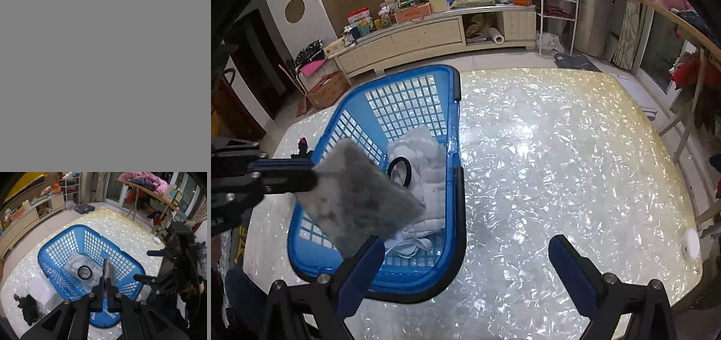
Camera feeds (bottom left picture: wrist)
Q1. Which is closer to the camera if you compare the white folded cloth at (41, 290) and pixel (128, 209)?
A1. the white folded cloth at (41, 290)

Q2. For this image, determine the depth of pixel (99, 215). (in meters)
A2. roughly 0.503 m

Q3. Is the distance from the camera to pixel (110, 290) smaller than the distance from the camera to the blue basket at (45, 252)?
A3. yes

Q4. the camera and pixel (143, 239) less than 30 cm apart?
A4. no

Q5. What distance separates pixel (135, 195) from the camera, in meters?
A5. roughly 0.576 m

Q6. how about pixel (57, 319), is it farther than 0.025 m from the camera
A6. yes

